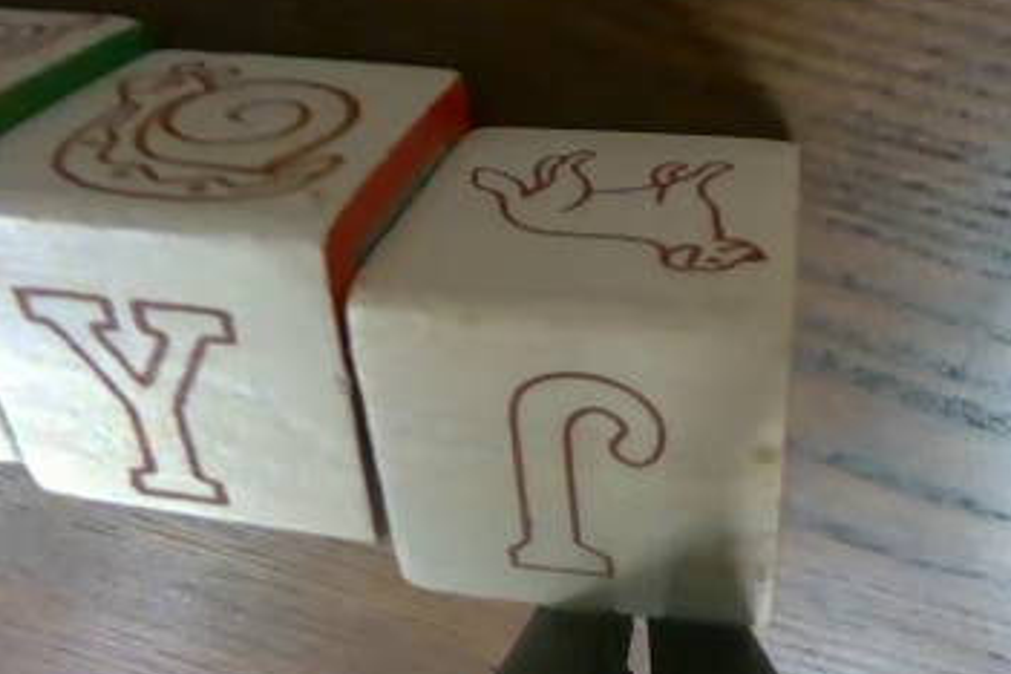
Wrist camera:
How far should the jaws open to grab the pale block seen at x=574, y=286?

Approx. 2.9 cm.

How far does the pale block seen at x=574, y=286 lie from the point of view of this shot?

Approx. 6.1 cm.

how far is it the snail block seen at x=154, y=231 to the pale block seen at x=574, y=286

Approx. 2.8 cm.

